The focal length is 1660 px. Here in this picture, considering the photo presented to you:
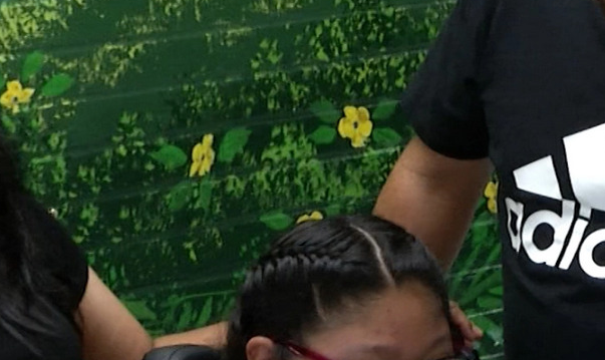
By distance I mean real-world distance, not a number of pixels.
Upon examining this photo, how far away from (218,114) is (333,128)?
11.1 inches

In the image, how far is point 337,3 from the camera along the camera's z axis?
3.38 meters

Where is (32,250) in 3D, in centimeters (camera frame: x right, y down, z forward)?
(-34, 9, 216)

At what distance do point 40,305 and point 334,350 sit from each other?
1.40 feet

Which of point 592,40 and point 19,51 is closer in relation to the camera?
point 592,40

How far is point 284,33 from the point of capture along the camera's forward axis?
10.9ft

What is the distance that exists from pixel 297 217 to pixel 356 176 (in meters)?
0.16

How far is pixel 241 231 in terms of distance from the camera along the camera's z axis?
10.9 ft

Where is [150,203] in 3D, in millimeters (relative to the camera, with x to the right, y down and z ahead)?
(-287, 44, 3190)

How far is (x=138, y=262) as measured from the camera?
320 cm

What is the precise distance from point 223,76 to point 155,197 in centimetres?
27

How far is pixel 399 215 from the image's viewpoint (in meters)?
2.23

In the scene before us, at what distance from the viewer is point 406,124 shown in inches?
139

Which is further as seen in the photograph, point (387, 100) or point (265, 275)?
point (387, 100)

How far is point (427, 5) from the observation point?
11.5 ft

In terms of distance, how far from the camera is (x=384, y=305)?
1.92m

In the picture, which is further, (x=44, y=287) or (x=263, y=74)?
(x=263, y=74)

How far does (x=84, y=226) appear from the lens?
312cm

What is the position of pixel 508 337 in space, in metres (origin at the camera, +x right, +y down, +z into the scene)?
(0.26, 0.20, 2.09)

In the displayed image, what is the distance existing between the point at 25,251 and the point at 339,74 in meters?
1.36

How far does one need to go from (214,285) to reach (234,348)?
4.18 feet
